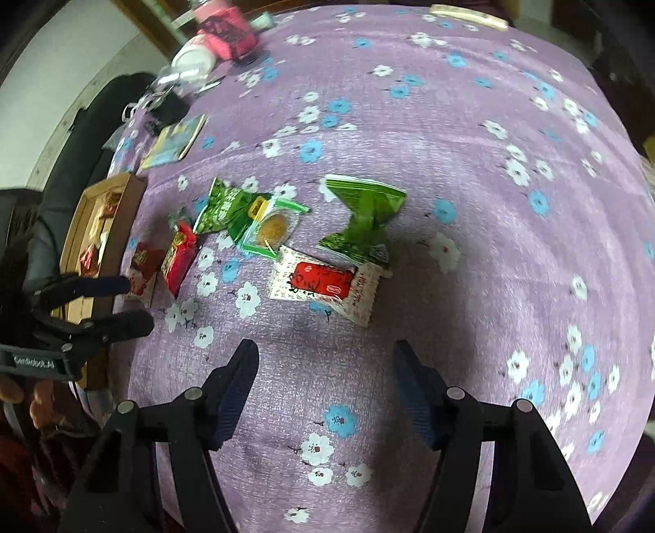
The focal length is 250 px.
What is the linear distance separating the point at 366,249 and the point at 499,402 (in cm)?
13.8

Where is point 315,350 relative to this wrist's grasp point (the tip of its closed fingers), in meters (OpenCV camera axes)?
(-0.007, 0.013, 0.036)

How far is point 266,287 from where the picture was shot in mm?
187

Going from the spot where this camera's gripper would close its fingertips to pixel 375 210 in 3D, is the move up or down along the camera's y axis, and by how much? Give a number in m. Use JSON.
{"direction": "up", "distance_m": 0.077}

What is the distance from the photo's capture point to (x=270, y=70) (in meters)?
0.268

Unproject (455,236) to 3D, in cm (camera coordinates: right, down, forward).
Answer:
(9.0, -2.8, 15.6)

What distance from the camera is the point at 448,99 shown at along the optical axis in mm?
184

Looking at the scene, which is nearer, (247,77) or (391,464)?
(391,464)

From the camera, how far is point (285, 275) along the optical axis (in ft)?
0.564

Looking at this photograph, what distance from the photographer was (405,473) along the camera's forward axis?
125 millimetres

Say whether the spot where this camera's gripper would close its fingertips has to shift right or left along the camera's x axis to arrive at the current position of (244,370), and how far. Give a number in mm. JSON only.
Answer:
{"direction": "left", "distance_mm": 35}

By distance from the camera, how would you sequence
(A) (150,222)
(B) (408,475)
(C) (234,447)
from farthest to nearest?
(A) (150,222)
(C) (234,447)
(B) (408,475)

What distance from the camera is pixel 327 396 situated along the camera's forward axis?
15.5 cm

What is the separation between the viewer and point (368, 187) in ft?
0.490

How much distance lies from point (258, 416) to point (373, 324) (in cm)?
10.8

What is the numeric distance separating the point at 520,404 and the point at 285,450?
15.6cm

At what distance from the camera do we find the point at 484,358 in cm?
13.2

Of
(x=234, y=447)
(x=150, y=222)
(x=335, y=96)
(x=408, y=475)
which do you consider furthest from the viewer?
(x=150, y=222)

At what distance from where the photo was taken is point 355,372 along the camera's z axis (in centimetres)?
15.4

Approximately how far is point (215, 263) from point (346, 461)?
18.8 centimetres

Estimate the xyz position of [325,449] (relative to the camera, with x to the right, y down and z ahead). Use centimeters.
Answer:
(0.1, 11.9, 14.5)

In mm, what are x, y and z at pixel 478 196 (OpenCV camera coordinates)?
(116, -61, 157)

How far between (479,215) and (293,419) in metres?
0.198

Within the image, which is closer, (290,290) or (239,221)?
(290,290)

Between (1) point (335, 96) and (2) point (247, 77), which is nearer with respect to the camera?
(1) point (335, 96)

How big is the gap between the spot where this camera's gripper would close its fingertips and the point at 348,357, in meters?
0.036

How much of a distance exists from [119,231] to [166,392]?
0.711ft
